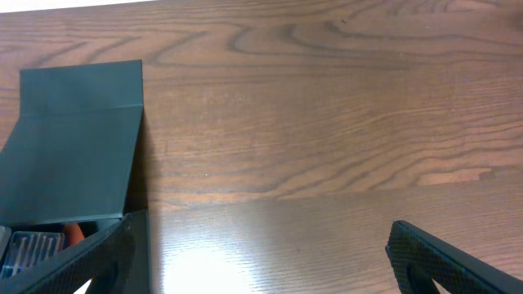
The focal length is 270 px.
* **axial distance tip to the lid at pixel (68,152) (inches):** 10.8
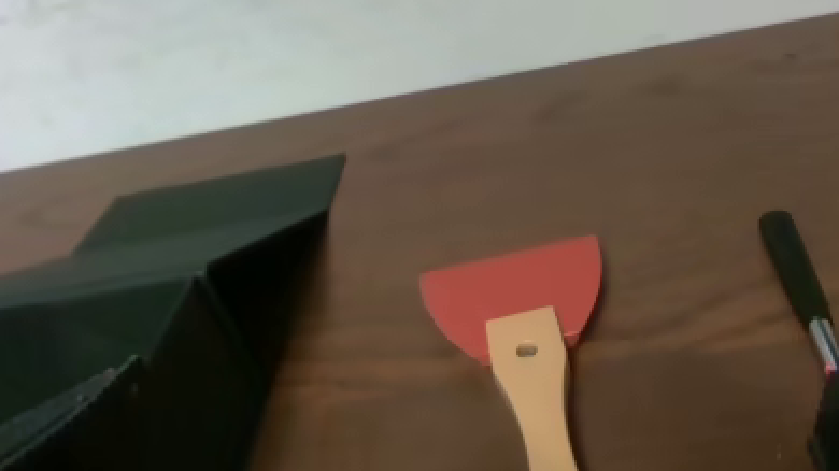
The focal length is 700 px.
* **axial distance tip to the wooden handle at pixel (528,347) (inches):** 7.3
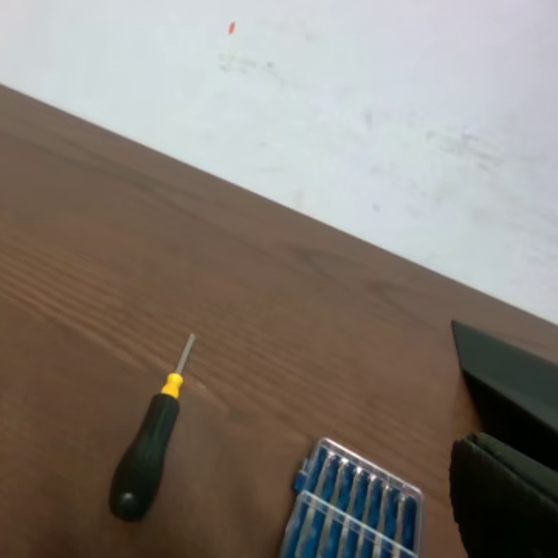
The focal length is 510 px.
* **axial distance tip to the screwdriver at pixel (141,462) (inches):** 4.7
